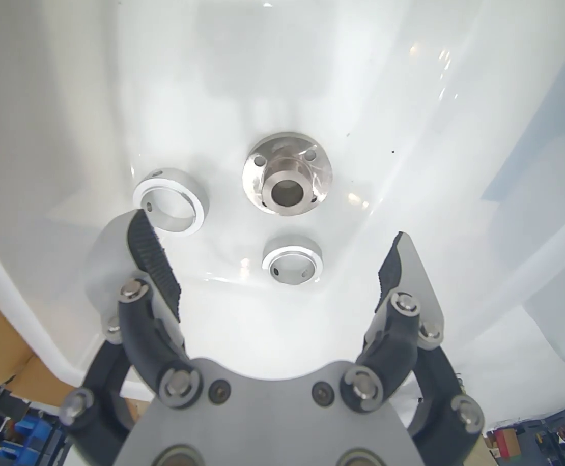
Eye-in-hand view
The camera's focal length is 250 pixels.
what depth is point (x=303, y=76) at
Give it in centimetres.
12.3
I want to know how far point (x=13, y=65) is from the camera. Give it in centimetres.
9.6
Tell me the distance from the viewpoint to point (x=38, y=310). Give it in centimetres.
11.2
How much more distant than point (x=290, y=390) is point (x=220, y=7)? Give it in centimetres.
4.4
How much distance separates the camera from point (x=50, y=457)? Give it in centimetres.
307.8
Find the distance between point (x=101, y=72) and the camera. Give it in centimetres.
11.9
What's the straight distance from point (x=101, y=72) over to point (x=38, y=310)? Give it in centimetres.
13.1
